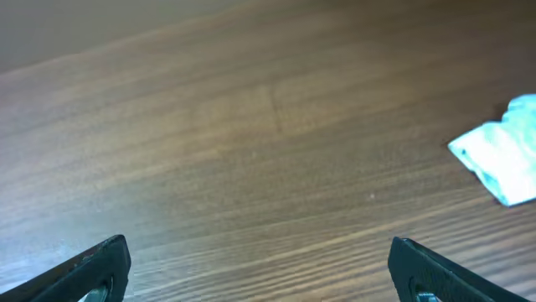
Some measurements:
(1) What direction, left or right, puts the gripper in line with the white garment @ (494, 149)?
Solution: right
(2) Determine the axial distance between the fingertips and the white garment. Report lengths in millimeters. Just the number.
Solution: 132
